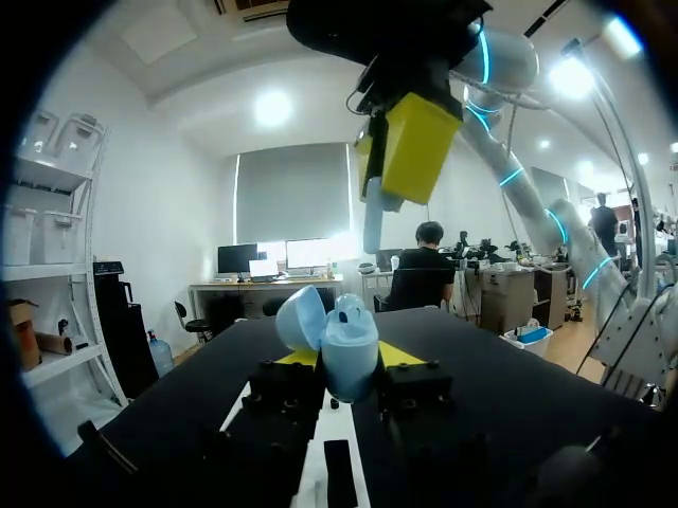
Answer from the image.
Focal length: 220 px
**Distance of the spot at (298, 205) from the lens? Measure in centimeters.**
Approx. 264.1 cm.

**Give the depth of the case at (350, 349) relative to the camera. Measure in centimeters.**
Approx. 8.5 cm.

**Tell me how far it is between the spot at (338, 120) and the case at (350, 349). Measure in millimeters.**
Approx. 2647 mm.

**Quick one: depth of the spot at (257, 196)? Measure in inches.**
Approx. 102.8 in.

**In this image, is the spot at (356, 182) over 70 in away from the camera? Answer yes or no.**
Yes.

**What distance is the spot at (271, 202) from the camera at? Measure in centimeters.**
Approx. 262.1 cm.

